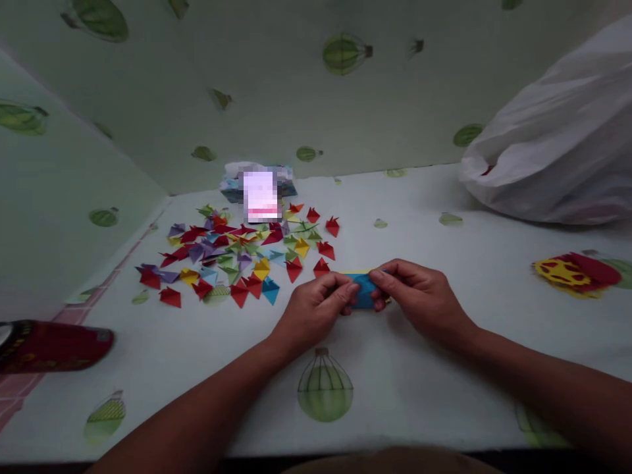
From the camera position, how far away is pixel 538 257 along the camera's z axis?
0.309 metres

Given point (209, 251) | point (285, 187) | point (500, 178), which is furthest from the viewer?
point (285, 187)

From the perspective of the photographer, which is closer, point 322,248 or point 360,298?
point 360,298

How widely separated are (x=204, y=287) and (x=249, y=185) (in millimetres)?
296

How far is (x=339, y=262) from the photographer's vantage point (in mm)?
352

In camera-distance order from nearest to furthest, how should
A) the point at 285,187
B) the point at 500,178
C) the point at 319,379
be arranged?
the point at 319,379 → the point at 500,178 → the point at 285,187

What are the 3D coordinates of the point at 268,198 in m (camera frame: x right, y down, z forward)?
(-0.107, -0.112, 0.465)

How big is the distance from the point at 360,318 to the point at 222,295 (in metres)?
0.226

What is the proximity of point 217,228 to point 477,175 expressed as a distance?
516 mm

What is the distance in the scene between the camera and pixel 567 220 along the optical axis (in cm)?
32.2

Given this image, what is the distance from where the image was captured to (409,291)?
206mm

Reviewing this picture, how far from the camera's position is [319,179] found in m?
0.566

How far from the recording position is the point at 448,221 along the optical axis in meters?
0.393

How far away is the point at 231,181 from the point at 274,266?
30.9cm

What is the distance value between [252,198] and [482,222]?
47.3cm

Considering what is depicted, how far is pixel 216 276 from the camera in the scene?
372 millimetres

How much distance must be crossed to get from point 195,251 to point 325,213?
283mm

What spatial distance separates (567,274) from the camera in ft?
0.914

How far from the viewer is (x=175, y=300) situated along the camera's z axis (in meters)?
0.346

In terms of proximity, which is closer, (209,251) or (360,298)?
(360,298)

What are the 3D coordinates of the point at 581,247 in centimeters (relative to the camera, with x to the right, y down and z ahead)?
(42.9, 2.3, 31.3)

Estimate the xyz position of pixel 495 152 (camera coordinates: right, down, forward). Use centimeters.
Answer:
(29.3, -18.2, 32.9)

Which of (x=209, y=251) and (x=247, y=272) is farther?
(x=209, y=251)
